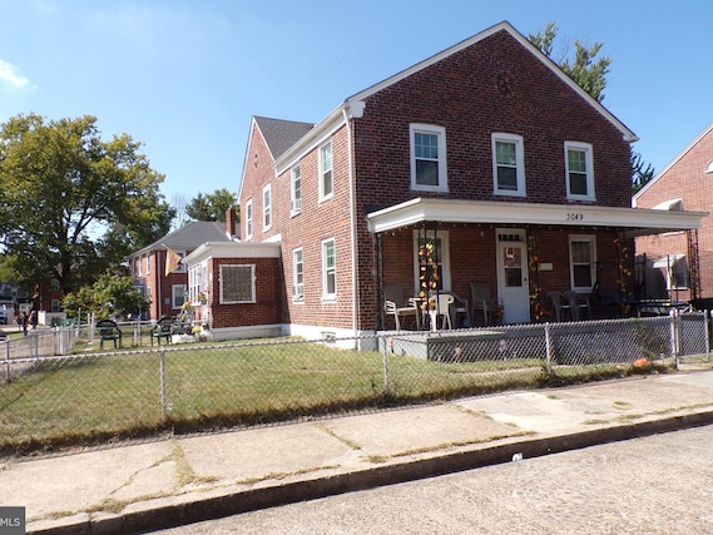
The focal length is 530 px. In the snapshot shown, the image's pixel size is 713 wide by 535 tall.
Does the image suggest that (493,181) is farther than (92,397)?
Yes

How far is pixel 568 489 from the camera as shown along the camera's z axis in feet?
15.3

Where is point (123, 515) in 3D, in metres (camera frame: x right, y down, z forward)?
(-1.83, 1.94, 4.07)

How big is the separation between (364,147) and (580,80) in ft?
103

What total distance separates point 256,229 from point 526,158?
11605mm

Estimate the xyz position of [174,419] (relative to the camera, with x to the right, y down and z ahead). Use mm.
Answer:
(-2167, 1807, 6218)

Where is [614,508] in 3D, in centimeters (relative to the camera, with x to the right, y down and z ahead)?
(203, 189, 422)

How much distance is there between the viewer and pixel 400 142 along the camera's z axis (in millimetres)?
13677

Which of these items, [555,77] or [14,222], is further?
[14,222]

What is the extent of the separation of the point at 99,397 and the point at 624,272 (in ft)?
46.1

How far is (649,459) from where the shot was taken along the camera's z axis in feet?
17.9

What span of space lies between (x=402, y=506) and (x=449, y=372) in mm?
4852

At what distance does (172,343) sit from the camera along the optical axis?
706 inches

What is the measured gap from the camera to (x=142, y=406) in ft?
22.2

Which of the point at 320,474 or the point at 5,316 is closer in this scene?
the point at 320,474

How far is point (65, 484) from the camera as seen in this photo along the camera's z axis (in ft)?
15.3

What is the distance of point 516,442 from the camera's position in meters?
5.70

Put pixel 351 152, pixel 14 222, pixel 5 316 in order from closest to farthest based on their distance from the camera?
pixel 351 152, pixel 14 222, pixel 5 316

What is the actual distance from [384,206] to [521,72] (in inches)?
248

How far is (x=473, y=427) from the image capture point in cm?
627

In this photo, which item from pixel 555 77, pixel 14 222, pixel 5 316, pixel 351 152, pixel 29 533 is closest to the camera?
pixel 29 533

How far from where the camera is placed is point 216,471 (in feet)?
16.1

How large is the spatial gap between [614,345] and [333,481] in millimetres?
8711
